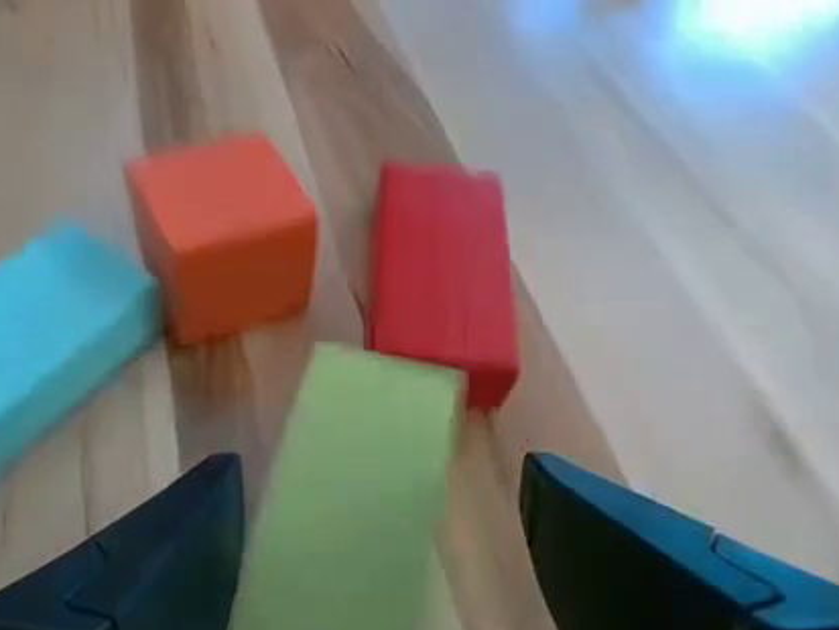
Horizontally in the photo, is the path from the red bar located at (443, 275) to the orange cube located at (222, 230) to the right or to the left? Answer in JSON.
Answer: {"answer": "left"}
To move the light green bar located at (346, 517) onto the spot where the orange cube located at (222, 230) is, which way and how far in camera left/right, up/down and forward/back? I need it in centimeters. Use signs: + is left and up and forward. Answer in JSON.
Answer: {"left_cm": 2.3, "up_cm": 5.0, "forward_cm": 1.6}
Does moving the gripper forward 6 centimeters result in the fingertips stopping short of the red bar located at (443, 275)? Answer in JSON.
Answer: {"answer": false}
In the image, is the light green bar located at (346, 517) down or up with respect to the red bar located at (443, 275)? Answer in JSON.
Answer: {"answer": "down"}
